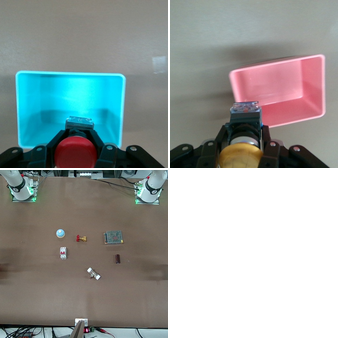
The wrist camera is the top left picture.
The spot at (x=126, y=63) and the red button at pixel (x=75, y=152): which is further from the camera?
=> The spot at (x=126, y=63).
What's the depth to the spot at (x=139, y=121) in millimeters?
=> Around 266 mm.
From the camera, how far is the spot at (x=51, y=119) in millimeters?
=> Around 269 mm.
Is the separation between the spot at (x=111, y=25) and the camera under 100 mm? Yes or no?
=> No.
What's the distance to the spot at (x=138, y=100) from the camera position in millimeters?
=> Around 260 mm.
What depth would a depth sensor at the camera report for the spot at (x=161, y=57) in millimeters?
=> Around 250 mm.
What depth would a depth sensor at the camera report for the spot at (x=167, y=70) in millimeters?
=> Around 252 mm.
